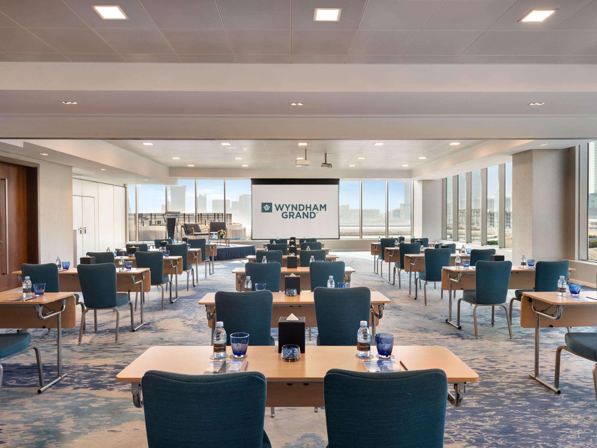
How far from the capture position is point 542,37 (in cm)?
417

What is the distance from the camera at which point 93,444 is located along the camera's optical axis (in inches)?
108

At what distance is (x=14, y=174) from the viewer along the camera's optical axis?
8861 mm

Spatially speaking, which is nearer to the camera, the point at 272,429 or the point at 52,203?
the point at 272,429

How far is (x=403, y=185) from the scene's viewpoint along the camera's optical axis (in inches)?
676

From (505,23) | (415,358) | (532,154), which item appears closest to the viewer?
(415,358)

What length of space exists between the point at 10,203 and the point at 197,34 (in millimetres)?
7026

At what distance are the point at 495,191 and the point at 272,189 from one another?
23.5ft

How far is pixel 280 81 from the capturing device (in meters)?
4.82

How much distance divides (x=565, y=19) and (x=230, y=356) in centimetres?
410

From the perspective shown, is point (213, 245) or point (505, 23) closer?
point (505, 23)

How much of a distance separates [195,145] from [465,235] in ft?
31.1

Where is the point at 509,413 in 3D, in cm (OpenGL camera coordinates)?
(161, -144, -316)

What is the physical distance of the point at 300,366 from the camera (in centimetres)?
218

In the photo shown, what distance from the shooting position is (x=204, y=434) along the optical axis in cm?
153

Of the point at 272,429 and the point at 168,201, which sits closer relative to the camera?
the point at 272,429

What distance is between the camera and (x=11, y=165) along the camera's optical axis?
878 centimetres

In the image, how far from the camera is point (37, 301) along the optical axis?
3.76 m

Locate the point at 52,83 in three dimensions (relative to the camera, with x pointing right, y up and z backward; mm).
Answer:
(-2812, 1610, -4740)

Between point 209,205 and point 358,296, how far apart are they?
558 inches

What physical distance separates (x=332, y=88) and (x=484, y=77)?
179 cm

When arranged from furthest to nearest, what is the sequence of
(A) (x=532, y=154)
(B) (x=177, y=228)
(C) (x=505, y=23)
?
(B) (x=177, y=228)
(A) (x=532, y=154)
(C) (x=505, y=23)

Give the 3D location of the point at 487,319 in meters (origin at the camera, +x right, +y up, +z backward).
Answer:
(2.79, -1.41, -6.13)
